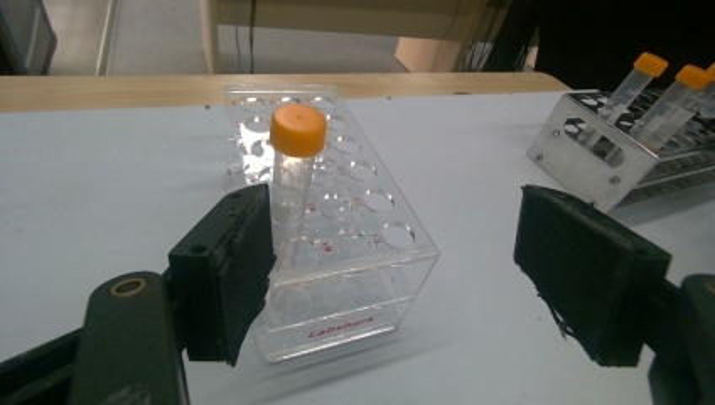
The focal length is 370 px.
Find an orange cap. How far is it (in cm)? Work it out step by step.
Position in the image: (299, 124)
Edges: (270, 130), (326, 130)
Apparent span = 326 - 270 = 56 px
True span ≈ 2.0 cm
Depth = focal length · true span / apparent span = 370 · 2.0 / 56 = 13.2 cm
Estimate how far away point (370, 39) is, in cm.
252.2
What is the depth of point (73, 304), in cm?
19.1
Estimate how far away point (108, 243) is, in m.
0.221
